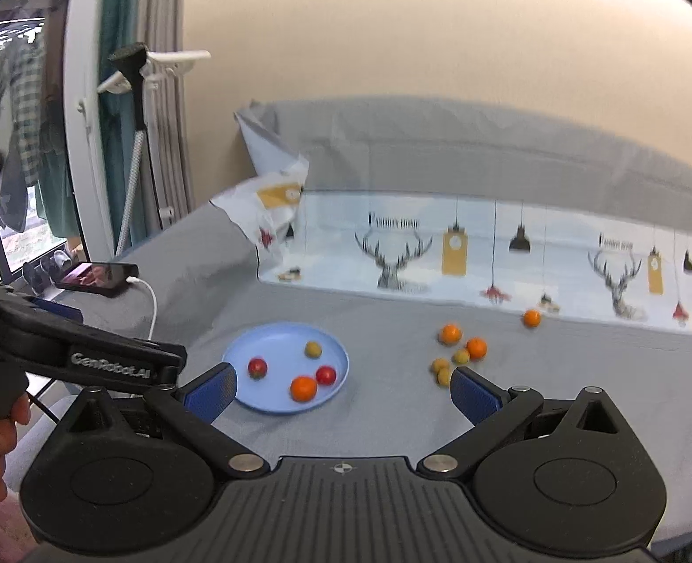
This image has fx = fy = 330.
Has the spot at pixel (367, 123) got more than 110 centimetres of space between it and the camera?
no

Depth reading at the blue plate at (267, 339), in cm?
54.4 centimetres

depth from camera for the spot at pixel (92, 171)
Use cm.
87.2 centimetres

how far away is the spot at pixel (346, 83) from the blue plate at (267, 339)
Use cm.
74.0 centimetres

